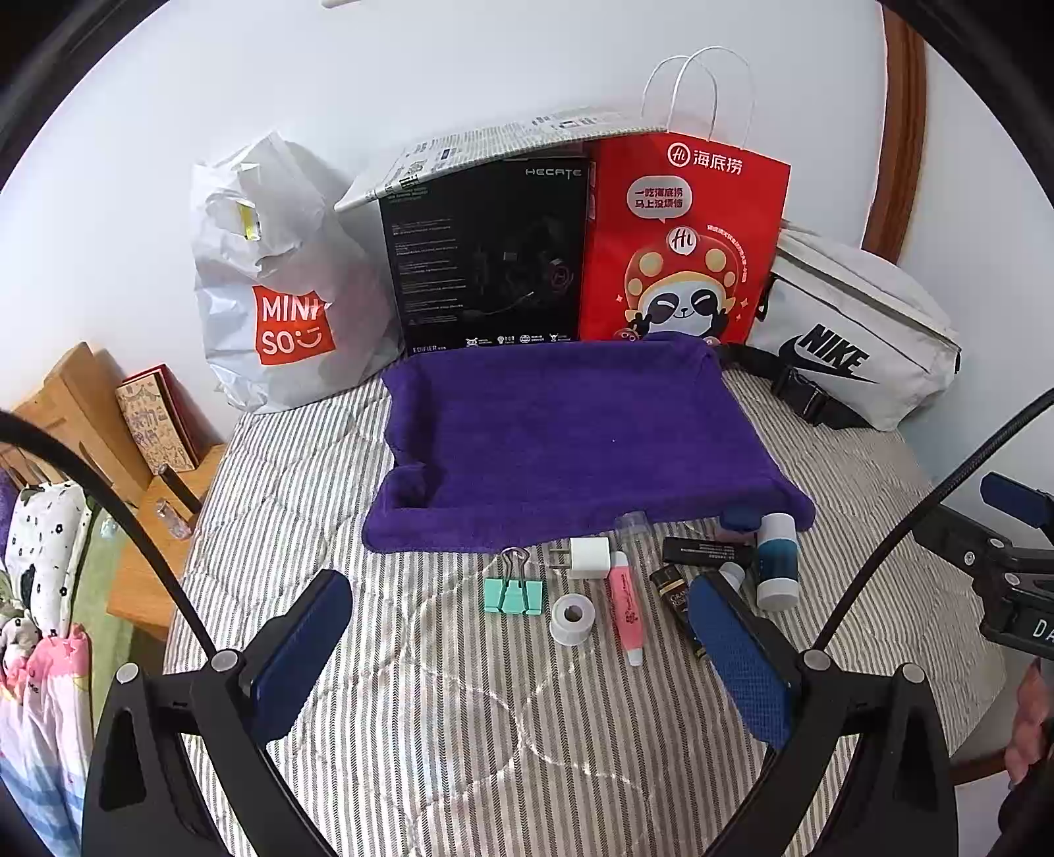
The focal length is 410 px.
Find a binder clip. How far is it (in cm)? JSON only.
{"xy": [506, 596], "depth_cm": 28.2}
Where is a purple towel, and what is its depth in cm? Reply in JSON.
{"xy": [514, 444], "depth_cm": 37.9}
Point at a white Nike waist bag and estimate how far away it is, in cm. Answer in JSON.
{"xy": [843, 320], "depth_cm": 35.4}
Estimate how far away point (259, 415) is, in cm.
42.6
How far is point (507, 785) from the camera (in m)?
0.196
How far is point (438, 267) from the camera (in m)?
0.389
